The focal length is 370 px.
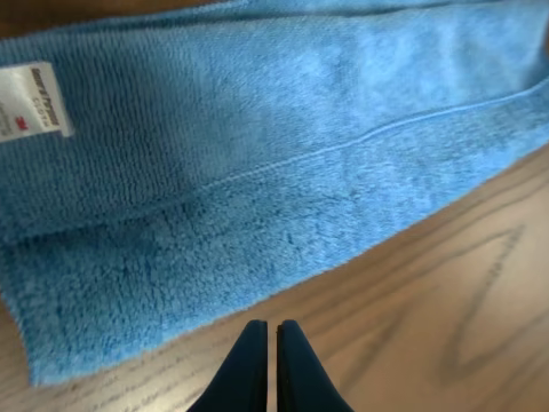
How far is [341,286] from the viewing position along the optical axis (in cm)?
17.9

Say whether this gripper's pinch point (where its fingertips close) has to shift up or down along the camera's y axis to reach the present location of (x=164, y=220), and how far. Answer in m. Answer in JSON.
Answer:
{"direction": "up", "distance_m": 0.029}

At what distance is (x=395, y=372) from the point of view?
18.9 centimetres

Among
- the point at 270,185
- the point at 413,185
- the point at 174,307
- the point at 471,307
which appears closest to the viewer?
the point at 174,307

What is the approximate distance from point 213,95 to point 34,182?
0.07 metres

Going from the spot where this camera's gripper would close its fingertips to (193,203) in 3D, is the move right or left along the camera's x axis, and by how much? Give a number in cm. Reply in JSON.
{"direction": "left", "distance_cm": 2.8}

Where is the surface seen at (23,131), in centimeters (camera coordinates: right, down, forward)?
(-7.6, -2.3, 11.1)

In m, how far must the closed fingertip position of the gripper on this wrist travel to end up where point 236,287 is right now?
0.05

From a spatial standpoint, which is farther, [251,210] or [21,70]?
[251,210]

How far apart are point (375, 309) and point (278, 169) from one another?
89mm

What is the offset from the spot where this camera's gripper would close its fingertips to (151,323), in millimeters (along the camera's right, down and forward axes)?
(-40, 7, 33)

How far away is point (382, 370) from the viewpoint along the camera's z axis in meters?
0.19

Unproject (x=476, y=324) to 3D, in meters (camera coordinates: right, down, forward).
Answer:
(0.117, 0.069, 0.215)

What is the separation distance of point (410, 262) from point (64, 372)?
16.2 centimetres

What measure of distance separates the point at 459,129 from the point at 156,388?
0.632ft

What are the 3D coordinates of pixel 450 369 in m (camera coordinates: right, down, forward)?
(0.097, 0.090, 0.205)

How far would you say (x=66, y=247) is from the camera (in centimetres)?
11.9

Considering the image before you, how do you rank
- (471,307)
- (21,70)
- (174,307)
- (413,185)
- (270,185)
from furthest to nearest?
(471,307) > (413,185) > (270,185) > (174,307) > (21,70)

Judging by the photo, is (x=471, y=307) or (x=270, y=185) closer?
(x=270, y=185)

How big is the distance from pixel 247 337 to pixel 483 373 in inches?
7.82

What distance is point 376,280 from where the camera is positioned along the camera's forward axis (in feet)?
0.61

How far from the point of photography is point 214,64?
0.13 meters

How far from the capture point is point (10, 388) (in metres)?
0.12

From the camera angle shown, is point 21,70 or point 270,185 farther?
point 270,185

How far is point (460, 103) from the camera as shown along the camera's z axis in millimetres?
201

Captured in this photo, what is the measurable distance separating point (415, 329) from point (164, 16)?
190 mm

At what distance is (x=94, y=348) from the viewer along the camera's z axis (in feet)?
0.39
